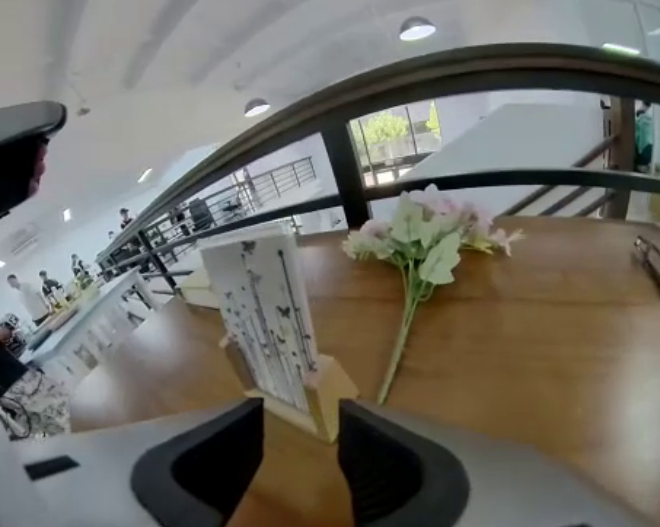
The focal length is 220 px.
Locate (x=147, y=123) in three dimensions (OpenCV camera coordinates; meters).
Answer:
(-3.554, -2.999, 3.256)

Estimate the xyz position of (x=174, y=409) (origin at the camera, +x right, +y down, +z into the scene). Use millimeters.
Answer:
(-167, 158, 173)

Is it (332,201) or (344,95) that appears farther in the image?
(332,201)

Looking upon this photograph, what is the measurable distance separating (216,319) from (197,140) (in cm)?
555.8

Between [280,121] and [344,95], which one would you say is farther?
[280,121]

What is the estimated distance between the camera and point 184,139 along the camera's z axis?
3.945 m

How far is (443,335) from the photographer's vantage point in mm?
174

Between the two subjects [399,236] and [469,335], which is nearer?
[469,335]

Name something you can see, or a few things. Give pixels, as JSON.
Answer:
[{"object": "card stand", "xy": [268, 316]}]

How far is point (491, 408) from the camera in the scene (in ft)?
0.364

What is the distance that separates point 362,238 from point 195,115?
18.524ft

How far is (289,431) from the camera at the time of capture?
0.432ft

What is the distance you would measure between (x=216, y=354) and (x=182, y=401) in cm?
7.0

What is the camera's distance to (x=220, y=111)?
4.249 meters

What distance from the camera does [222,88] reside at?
4020 mm

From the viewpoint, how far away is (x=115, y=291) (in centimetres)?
90.0

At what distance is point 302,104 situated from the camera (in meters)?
0.419

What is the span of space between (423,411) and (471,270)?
0.568ft
